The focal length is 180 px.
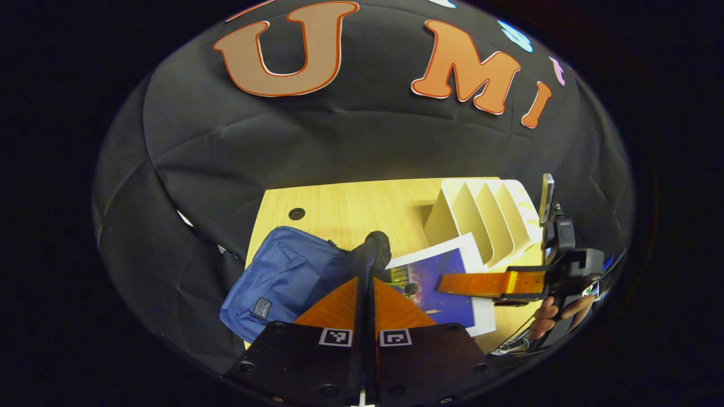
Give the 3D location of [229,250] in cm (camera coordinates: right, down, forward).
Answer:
(-63.7, 23.3, 68.6)

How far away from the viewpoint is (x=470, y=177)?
735mm

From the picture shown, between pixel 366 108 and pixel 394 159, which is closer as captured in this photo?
pixel 366 108

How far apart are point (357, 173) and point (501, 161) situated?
0.686 meters

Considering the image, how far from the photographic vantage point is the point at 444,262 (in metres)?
0.206

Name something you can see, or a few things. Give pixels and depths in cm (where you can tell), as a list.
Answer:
- blue schoolbag (283, 277): 32.1 cm
- white slotted bookshelf (486, 218)

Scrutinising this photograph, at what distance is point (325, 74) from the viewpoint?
275mm

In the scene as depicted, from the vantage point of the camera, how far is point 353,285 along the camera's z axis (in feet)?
0.415

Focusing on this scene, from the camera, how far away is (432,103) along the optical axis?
1.250ft

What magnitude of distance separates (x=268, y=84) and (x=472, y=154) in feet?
2.377

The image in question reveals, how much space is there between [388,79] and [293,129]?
287mm

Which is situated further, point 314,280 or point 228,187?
point 228,187

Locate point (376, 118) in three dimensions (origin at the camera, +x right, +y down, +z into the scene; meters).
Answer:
(0.040, -0.268, 0.422)

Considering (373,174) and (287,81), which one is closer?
(287,81)

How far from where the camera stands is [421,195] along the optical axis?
64.2cm

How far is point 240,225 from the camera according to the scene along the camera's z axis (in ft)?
2.141

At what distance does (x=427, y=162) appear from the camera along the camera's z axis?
61.2 cm

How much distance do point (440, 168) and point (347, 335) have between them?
710mm
